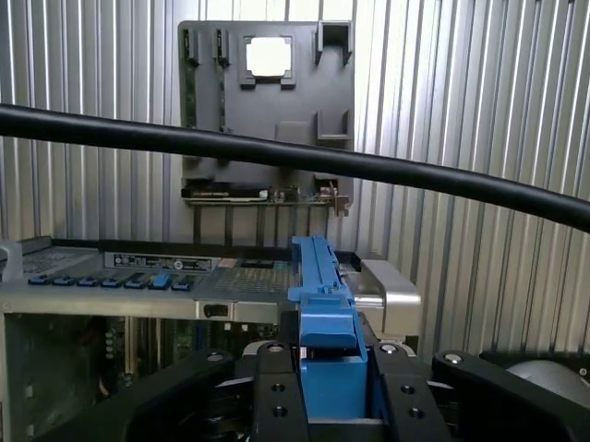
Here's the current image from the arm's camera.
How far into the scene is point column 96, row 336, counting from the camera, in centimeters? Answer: 43.5 centimeters
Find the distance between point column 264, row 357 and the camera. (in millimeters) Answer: 103 millimeters
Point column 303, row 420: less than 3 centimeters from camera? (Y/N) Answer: N
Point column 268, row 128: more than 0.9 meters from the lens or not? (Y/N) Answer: N
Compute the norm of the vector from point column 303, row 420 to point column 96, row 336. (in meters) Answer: 0.446 meters
